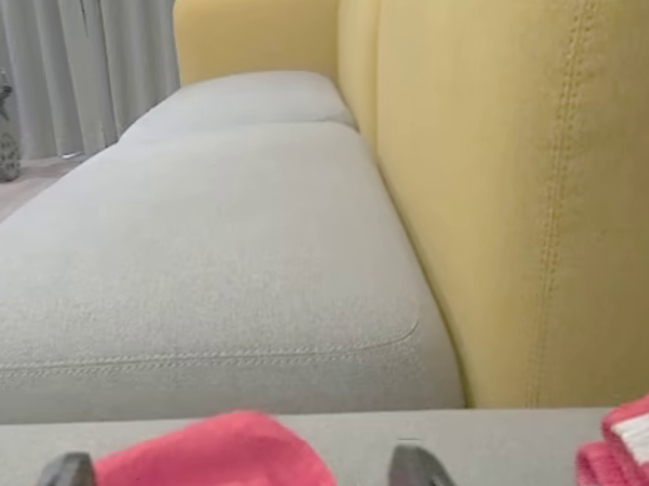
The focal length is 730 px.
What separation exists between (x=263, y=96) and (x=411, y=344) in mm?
1585

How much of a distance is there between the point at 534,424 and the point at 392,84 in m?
0.93

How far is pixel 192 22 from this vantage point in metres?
2.87

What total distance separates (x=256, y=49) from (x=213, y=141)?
159.8 centimetres

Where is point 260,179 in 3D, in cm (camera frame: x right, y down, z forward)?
(-8.7, -8.3, 102.6)

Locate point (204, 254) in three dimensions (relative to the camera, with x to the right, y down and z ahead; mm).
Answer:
(-114, 11, 703)

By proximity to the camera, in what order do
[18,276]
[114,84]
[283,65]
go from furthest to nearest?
[114,84] → [283,65] → [18,276]

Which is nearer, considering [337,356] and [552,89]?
[552,89]

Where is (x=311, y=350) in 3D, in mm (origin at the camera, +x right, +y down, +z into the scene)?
(-10, 84, 573)

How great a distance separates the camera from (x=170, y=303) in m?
0.62

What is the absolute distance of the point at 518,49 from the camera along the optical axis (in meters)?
0.53

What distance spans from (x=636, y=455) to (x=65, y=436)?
10.84 inches

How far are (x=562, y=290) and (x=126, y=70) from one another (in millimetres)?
3499

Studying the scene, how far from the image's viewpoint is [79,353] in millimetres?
571

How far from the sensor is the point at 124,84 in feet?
12.21

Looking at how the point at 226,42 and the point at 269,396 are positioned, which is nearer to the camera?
the point at 269,396

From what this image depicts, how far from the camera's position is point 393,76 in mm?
1200

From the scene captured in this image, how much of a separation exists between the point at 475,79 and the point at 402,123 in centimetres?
42.2

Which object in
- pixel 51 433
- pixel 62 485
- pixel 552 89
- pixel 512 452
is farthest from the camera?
pixel 552 89

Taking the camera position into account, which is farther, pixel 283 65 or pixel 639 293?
pixel 283 65

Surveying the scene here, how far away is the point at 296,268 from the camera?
0.68m

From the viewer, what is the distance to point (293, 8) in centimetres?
279.0

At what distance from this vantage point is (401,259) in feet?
2.48
